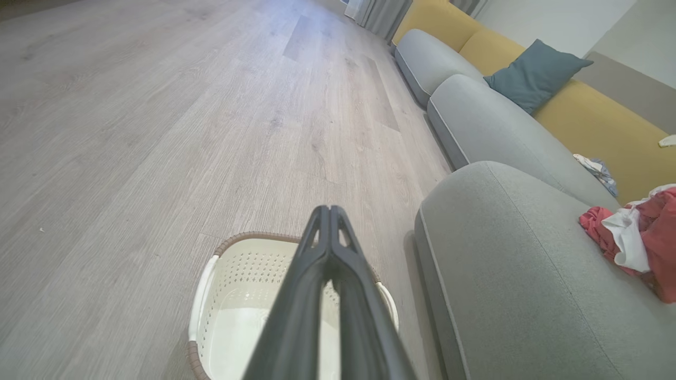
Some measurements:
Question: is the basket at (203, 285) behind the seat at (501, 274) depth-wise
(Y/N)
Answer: N

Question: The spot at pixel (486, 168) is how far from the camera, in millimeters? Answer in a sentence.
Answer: From the lens, the spot at pixel (486, 168) is about 620 mm away.

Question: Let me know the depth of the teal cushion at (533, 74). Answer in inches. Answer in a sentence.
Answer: The teal cushion at (533, 74) is at a depth of 62 in.

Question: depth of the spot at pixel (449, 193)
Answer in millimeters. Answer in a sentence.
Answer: The spot at pixel (449, 193) is at a depth of 665 mm.

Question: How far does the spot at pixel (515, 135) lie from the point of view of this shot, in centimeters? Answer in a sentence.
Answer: In this image, the depth of the spot at pixel (515, 135) is roughly 106 cm.

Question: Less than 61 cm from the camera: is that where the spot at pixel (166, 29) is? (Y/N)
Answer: N

